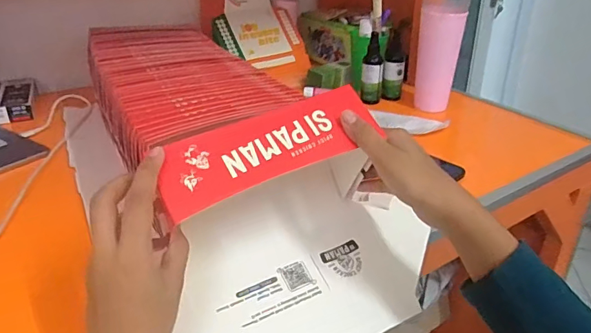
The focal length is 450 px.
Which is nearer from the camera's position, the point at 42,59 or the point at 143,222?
the point at 143,222

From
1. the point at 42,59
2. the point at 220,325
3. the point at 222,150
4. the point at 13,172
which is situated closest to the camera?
the point at 222,150

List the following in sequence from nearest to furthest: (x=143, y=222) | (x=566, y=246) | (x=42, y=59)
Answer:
1. (x=143, y=222)
2. (x=566, y=246)
3. (x=42, y=59)

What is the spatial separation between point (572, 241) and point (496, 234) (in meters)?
0.52

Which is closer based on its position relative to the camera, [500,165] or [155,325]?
[155,325]

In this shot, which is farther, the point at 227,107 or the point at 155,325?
the point at 227,107

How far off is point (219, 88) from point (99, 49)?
275 mm

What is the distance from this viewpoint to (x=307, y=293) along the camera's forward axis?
1.284 feet

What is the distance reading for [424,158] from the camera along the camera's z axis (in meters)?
0.34

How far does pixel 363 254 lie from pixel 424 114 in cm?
40.7

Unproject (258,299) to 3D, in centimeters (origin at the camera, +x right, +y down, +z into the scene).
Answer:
(-3.0, 11.0, 38.4)

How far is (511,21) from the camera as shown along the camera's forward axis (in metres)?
1.75

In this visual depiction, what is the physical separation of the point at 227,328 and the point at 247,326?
0.01m

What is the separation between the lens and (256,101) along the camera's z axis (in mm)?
462

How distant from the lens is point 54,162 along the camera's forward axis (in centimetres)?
60.9

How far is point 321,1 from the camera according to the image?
1.06 metres

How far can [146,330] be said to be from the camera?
0.966 ft

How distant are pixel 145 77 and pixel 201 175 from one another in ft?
0.94

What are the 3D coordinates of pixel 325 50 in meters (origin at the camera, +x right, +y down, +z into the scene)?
(0.069, -0.256, 0.990)

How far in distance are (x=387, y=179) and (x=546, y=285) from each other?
13.2 cm

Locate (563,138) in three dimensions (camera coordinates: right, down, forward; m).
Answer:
(0.409, -0.043, 0.671)

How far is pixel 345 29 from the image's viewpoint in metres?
0.90

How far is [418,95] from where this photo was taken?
80.3cm
